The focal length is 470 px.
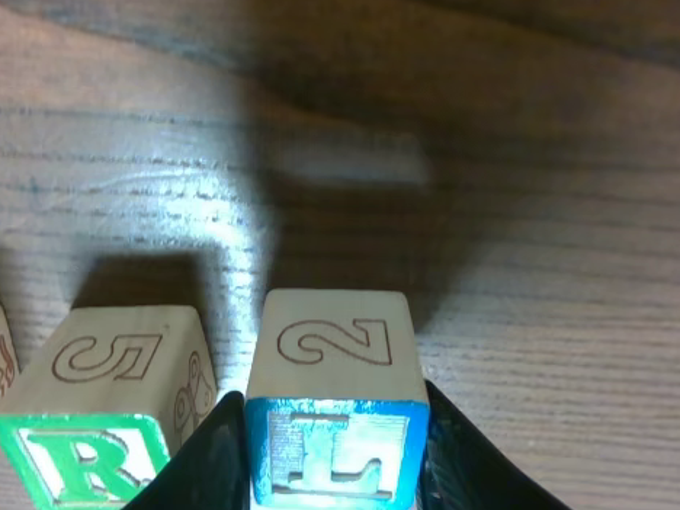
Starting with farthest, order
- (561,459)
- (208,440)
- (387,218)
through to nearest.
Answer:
(561,459), (387,218), (208,440)

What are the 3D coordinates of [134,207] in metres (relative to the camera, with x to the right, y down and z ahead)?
(-0.040, -0.009, 0.090)

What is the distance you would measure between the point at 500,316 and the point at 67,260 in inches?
3.68

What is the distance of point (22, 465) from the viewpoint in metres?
0.083

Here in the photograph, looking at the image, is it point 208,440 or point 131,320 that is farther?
point 131,320

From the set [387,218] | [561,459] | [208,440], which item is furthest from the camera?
[561,459]

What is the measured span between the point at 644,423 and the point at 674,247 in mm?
52

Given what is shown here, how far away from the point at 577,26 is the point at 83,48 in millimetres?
80

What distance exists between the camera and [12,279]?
9.8cm

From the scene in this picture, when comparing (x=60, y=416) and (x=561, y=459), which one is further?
(x=561, y=459)

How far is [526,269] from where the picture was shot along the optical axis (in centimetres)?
9.8

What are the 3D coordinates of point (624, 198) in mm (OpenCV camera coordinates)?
(53, -11, 90)

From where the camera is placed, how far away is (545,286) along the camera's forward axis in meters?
0.100

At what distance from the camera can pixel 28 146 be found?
8.4cm

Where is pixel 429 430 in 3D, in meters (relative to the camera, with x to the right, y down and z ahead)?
(0.015, 0.029, 0.078)

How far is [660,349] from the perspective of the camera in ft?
0.359

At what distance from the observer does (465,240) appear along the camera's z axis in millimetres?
95

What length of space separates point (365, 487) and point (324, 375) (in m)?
0.024

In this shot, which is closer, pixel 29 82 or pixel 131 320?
pixel 29 82

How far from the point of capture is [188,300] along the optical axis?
101 mm

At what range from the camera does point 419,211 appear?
0.091m

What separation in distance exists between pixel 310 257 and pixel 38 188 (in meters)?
0.055

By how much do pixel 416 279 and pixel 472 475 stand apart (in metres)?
0.044
